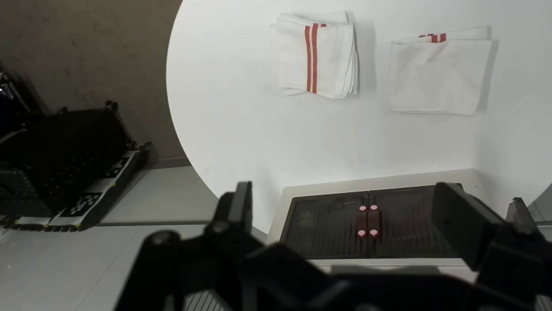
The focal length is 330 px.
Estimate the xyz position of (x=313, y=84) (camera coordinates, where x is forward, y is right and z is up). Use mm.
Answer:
(636, 73, 137)

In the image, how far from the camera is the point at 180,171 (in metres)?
1.800

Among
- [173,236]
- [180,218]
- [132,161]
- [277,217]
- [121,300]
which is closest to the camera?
[121,300]

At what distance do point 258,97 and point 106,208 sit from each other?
1.308m

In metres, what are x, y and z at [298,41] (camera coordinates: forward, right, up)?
(0.607, 0.041, 0.211)

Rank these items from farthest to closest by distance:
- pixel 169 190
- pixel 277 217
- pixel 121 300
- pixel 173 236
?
1. pixel 169 190
2. pixel 277 217
3. pixel 173 236
4. pixel 121 300

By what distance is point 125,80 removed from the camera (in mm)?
1832

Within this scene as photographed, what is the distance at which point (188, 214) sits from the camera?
1.433m

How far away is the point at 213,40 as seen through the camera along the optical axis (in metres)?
0.729

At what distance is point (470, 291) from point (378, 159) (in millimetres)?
717

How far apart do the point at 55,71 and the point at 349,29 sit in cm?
196.0

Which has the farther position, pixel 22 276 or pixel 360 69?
pixel 22 276

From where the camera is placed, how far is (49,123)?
191.4 cm

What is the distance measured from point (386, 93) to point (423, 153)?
0.170m

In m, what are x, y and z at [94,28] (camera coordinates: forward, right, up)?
(1.698, -0.924, 0.648)

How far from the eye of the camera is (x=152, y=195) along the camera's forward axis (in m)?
1.669

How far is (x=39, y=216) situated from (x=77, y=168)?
0.893ft

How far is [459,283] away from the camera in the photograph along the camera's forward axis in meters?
0.093

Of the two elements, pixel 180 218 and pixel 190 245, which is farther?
pixel 180 218

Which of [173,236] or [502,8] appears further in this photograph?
[502,8]

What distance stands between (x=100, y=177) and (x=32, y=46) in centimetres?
81.8

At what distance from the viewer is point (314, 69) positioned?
616mm

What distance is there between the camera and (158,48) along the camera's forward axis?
65.90 inches
